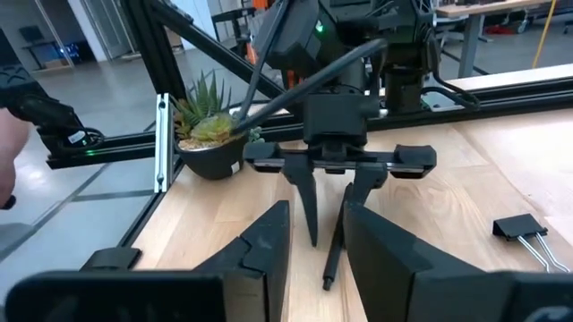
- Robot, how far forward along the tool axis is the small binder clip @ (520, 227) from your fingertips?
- 11.3 centimeters.
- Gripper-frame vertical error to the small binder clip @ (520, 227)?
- 8.1 centimeters down.
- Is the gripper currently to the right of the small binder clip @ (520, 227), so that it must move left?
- No.
